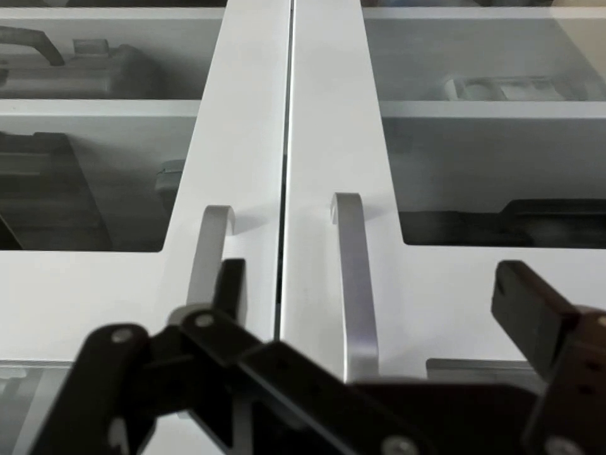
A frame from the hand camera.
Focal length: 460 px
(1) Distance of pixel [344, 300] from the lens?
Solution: 20 centimeters.
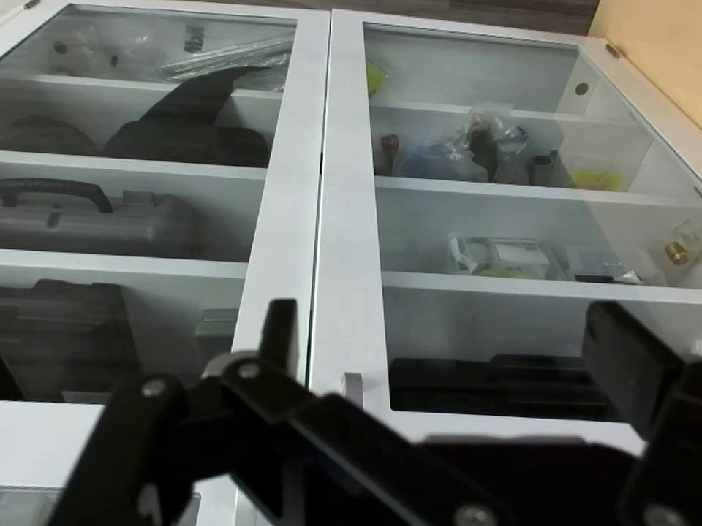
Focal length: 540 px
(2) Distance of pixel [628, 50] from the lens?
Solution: 116 centimeters.
